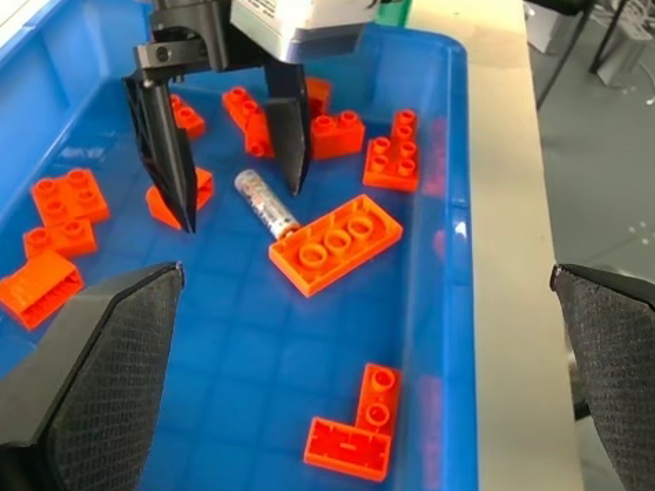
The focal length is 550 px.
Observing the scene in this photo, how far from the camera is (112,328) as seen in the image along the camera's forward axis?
0.232 feet

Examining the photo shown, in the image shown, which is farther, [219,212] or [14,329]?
[219,212]

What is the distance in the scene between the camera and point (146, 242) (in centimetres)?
25.7

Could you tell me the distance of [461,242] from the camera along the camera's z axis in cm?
20.5

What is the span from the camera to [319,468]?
201mm

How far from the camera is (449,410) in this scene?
161mm

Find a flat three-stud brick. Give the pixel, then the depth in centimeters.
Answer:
(336, 244), 25.5 centimeters

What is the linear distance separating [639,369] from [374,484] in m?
0.14

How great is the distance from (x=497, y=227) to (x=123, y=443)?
9.88 inches

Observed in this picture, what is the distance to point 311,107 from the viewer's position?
307mm

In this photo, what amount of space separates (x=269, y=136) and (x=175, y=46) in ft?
0.29

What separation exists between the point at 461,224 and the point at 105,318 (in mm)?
162

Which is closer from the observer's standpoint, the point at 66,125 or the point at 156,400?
the point at 156,400

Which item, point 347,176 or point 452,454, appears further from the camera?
point 347,176

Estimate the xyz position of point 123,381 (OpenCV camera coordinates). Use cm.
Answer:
(-2.8, 1.9, 7.3)

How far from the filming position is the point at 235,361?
8.84 inches

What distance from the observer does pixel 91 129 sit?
0.999 ft

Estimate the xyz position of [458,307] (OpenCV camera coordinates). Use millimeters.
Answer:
(45, 21, 186)
